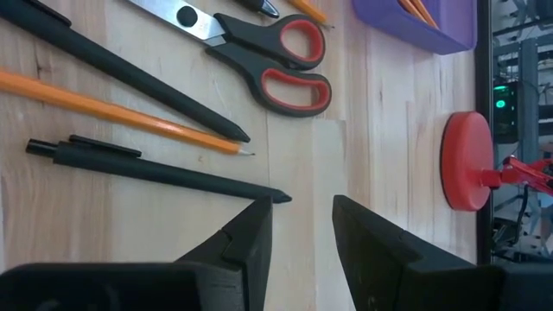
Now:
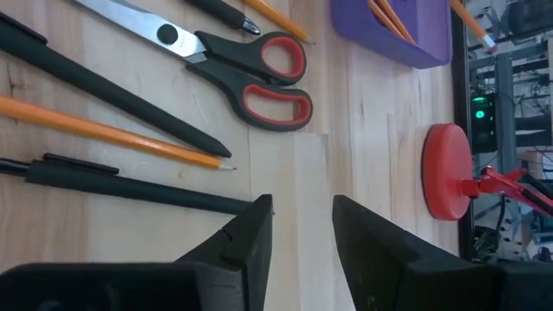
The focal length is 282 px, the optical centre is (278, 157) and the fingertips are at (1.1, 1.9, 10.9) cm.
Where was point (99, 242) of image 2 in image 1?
[122, 226]
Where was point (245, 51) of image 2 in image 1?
[264, 34]
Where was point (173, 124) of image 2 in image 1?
[192, 108]
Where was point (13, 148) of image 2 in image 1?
[41, 129]
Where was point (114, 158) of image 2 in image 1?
[136, 141]
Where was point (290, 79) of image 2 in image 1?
[309, 63]
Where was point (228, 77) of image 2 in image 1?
[247, 61]
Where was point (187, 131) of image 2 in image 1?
[207, 115]
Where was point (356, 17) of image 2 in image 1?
[377, 0]
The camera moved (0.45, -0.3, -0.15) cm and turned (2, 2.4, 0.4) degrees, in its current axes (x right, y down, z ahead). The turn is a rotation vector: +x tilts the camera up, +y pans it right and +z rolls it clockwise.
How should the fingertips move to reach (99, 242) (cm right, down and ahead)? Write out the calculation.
Same point in image 1: (122, 226)
Lens distortion: small
With the camera's turn undone = (122, 226) rotated by (-2, -2.4, -0.4) degrees = (105, 240)
Disparity in x = 105 − 99 = 6 px, too small to triangulate
Estimated depth ≈ 13.4 cm
Right of the camera = (x − centre x) × depth / focal length = (99 − 278) × 13.4 / 282 = -8.5 cm
Down from the camera = (y − centre y) × depth / focal length = (242 − 157) × 13.4 / 282 = 4.0 cm
Offset = (right, down, depth) − fingertips = (-8.5, 4.0, 13.4) − (1.1, 1.9, 10.9) = (-9.6, 2.1, 2.5) cm
Would the fingertips close on that exact spot? no
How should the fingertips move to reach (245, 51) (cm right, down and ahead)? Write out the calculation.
Same point in image 1: (264, 34)
Lens distortion: small
With the camera's turn undone = (264, 34) rotated by (-2, -2.4, -0.4) degrees = (252, 45)
Disparity in x = 252 − 245 = 7 px, too small to triangulate
Estimated depth ≈ 18.5 cm
Right of the camera = (x − centre x) × depth / focal length = (245 − 278) × 18.5 / 282 = -2.2 cm
Down from the camera = (y − centre y) × depth / focal length = (51 − 157) × 18.5 / 282 = -7.0 cm
Offset = (right, down, depth) − fingertips = (-2.2, -7.0, 18.5) − (1.1, 1.9, 10.9) = (-3.3, -8.9, 7.6) cm
Would the fingertips close on that exact spot? no
